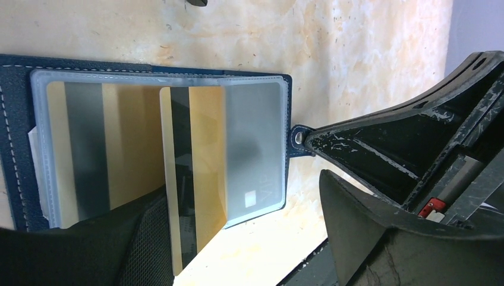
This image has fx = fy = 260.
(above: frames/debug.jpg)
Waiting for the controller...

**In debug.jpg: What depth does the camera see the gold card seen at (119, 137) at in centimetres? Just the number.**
11.4

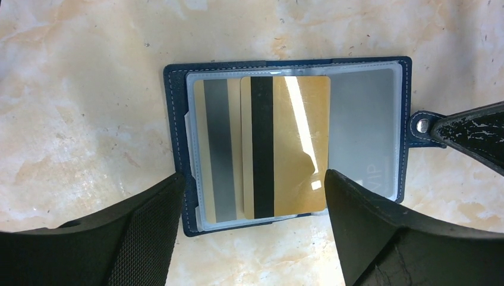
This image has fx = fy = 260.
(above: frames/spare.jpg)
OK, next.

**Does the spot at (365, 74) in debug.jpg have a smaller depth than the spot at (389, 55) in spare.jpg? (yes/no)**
No.

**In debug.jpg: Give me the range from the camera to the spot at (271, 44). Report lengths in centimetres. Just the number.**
18.0

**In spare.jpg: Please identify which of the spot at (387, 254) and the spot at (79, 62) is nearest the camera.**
spot at (387, 254)

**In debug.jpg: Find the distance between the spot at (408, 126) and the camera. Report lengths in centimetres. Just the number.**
15.8

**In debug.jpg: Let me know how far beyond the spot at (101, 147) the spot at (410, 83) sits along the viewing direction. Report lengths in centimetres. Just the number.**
25.6

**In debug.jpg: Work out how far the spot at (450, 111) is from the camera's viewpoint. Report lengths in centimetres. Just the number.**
14.4

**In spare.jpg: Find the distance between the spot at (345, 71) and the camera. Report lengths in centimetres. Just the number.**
16.6

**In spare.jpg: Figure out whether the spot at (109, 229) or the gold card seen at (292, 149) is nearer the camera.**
spot at (109, 229)

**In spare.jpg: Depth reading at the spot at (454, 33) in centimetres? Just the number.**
18.0

